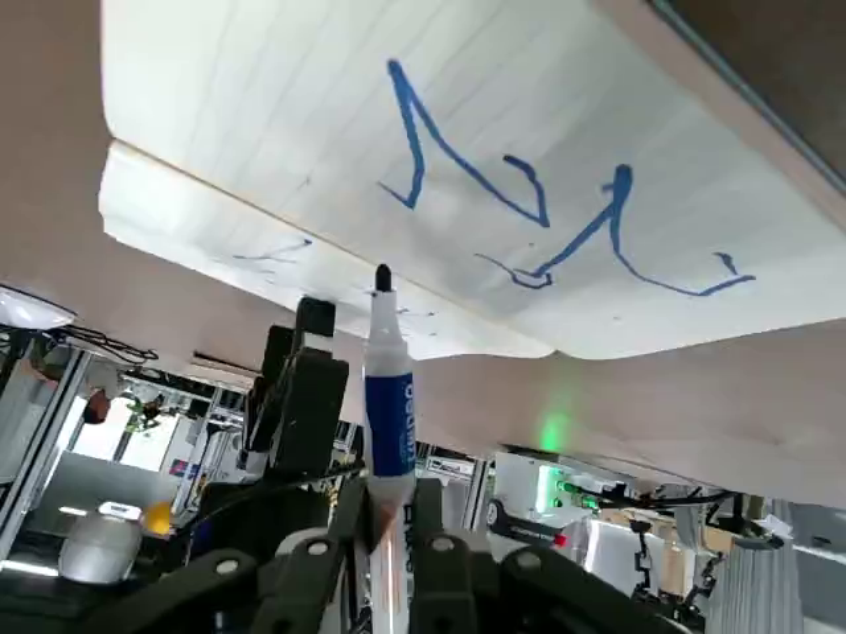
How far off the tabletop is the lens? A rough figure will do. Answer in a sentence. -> It's 8cm up.
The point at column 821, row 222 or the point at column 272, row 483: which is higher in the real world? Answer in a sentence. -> The point at column 272, row 483 is higher.
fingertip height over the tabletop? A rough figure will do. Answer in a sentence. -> The tips are 9cm up.
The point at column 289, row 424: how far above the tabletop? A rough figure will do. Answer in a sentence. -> Its height is 8cm.
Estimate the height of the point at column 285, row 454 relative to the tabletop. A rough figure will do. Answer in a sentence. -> It's 9cm up.
